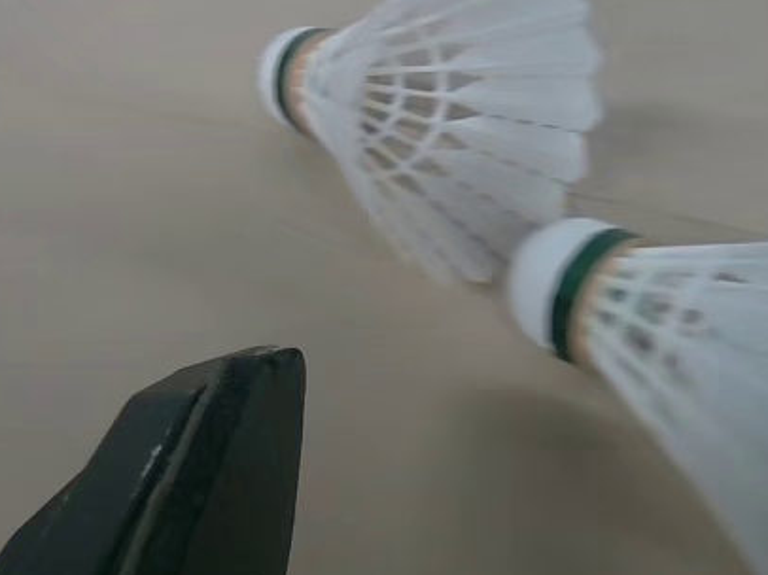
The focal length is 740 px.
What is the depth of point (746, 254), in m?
0.109
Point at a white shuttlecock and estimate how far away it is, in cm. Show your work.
Pixel: (453, 101)
Edge pixels: (383, 6), (564, 206)
Size in pixels = sqrt((564 - 383)^2 + (206 - 6)^2) = 270 px
Physical size: about 5.5 cm
Depth = focal length * physical size / size in pixels = 740 * 5.5 / 270 = 15.1 cm
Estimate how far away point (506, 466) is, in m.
0.118
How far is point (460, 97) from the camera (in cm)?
14.4
